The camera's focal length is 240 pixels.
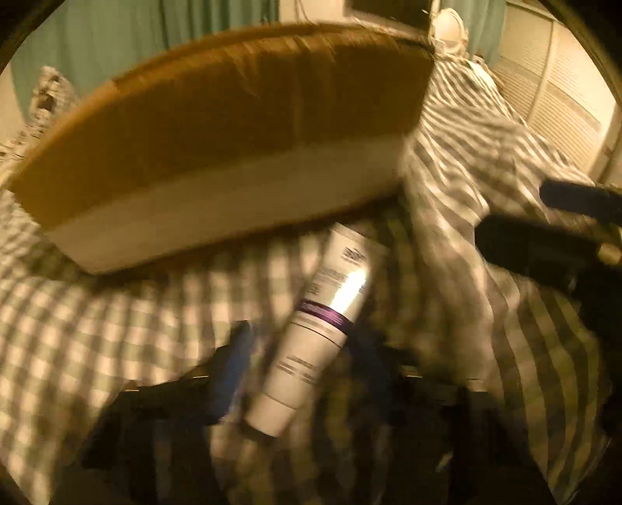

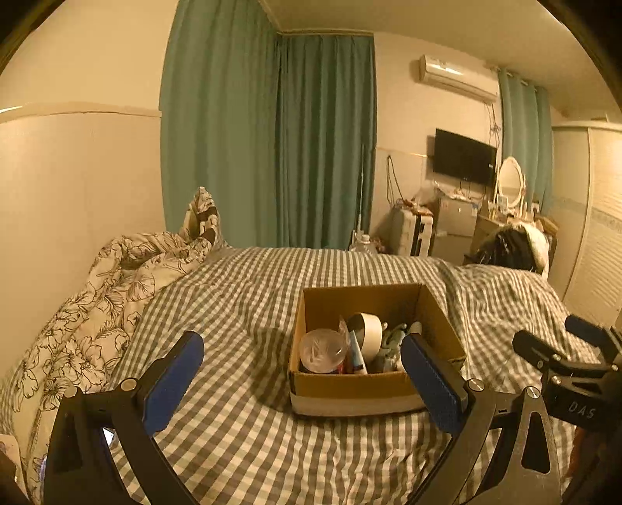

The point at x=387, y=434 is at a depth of 24.2 cm.
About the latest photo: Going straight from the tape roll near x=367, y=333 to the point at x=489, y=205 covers 225.2 cm.
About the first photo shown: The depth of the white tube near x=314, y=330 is 10.3 cm.
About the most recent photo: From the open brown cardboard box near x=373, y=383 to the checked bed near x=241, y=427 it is 14.7 cm.
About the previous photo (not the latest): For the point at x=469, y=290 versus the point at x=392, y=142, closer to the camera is the point at x=469, y=290.
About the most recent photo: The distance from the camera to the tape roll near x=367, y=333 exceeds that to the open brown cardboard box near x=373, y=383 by 9.5 cm.
